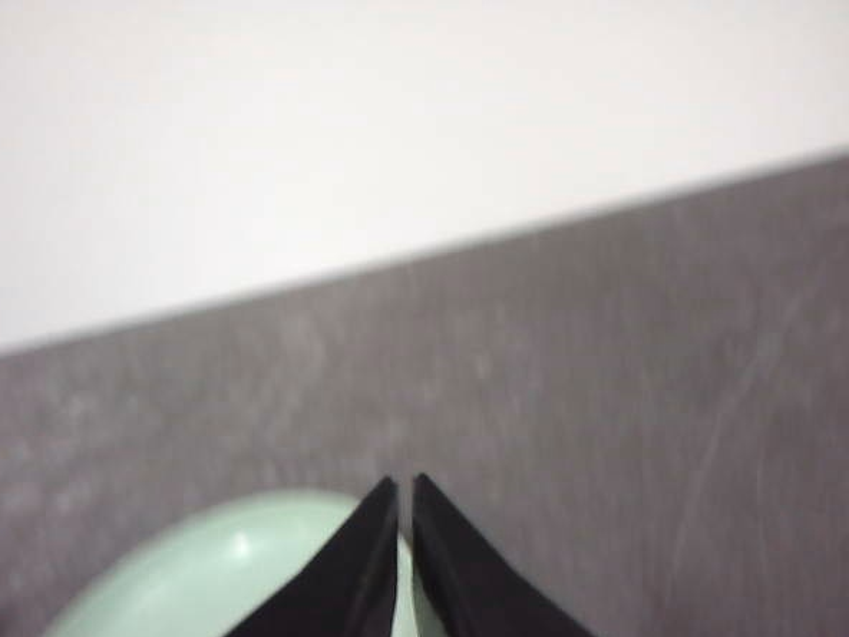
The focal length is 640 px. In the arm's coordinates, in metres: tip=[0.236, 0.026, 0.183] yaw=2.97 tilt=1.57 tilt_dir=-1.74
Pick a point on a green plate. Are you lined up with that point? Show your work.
Green plate: pixel (202, 596)
Going straight down, the gripper lands: below the image
Offset right in the image ≈ -0.156 m
Offset up in the image ≈ 0.170 m
Image right, in the arm's axes = (cos(yaw), sin(yaw)) = (cos(2.97), sin(2.97)) = (-0.985, 0.171)
Image up, in the arm's axes = (-sin(yaw), cos(yaw)) = (-0.171, -0.985)
Move = offset right × image right + offset up × image up = -0.156 × (-0.985, 0.171) + 0.170 × (-0.171, -0.985) = (0.125, -0.194) m
Goal = tip + move = (0.236, 0.026) + (0.125, -0.194) = (0.361, -0.168) m
Distance to move = √(0.125² + (-0.194)²) = 0.231 m
Lined up (within 0.02 m)? 0.231 ≥ 0.02, so no
